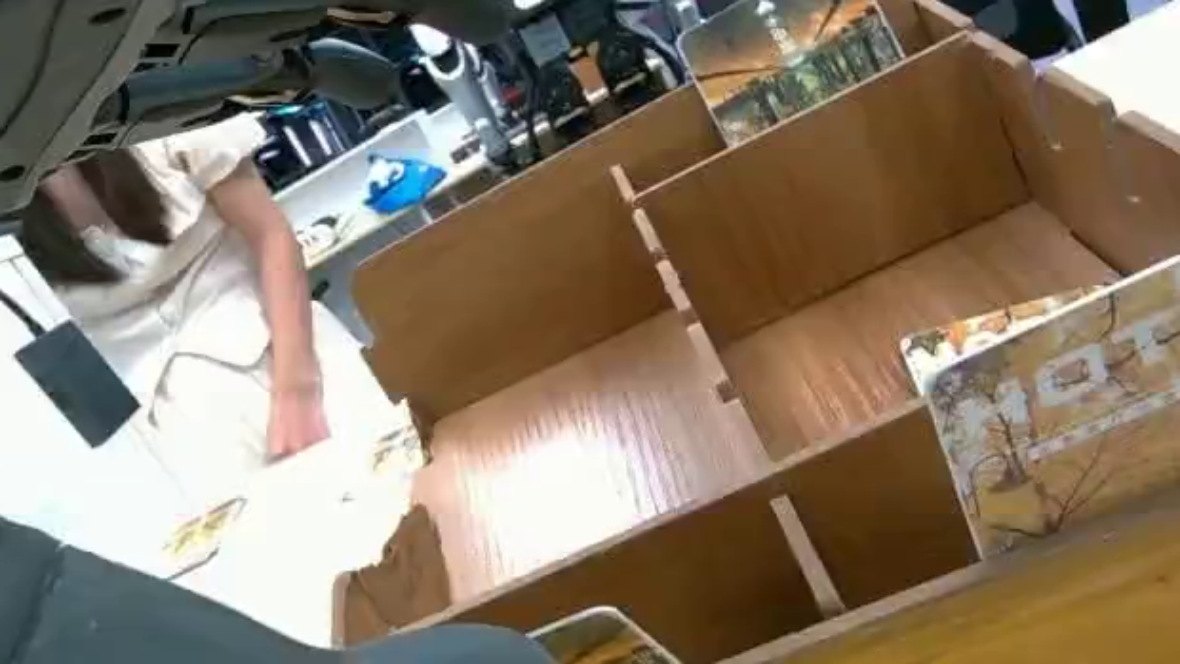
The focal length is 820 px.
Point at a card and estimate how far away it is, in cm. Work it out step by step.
Location: (800, 40)
Edge pixels: (701, 91), (873, 2)
Size in pixels = √((873 − 701)² + (91 − 2)²) = 194 px
Actual size ≈ 5.2 cm
Depth = focal length × actual size / size in pixels = 820 × 5.2 / 194 = 22.0 cm
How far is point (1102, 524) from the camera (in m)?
0.121
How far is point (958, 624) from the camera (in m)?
0.124
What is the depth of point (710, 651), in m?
0.166
